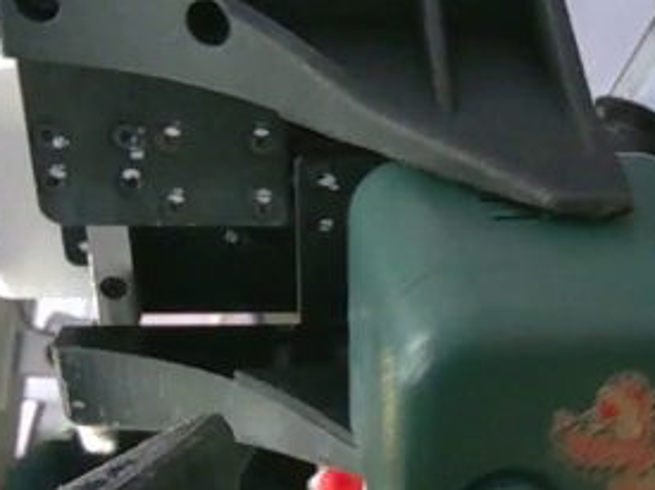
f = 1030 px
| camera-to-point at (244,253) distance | 9.9 inches |
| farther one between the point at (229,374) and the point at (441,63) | the point at (229,374) |
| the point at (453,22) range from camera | 7.9 inches |
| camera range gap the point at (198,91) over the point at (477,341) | 3.8 inches |
